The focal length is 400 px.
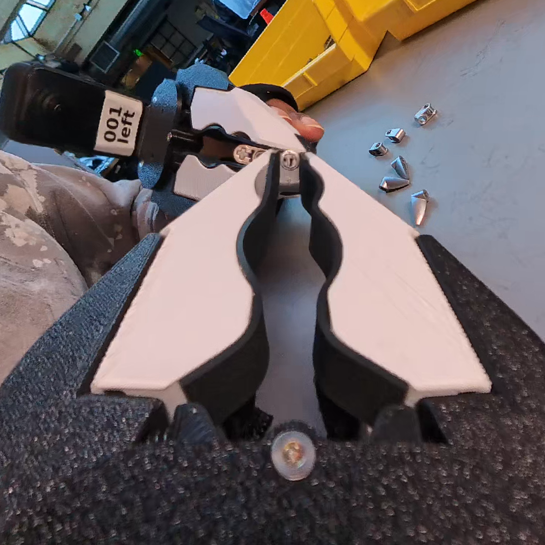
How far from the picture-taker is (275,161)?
0.407ft

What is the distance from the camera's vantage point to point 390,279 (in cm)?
8.4

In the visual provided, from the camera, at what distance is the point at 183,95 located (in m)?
0.235

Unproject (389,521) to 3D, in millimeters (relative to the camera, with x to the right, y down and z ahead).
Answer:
(14, 27, 51)

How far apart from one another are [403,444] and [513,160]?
0.190 meters

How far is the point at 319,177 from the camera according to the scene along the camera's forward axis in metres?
0.115

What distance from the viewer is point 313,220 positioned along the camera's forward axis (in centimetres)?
10.3

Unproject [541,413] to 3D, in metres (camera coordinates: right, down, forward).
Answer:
(0.041, 0.020, 0.063)

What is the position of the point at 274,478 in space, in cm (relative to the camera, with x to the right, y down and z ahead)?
(0.1, 2.5, 5.6)

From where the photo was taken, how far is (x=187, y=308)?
81 millimetres

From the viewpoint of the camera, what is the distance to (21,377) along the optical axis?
0.235 ft

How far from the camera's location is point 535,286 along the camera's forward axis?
0.154 m

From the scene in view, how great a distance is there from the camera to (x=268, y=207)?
0.357 ft
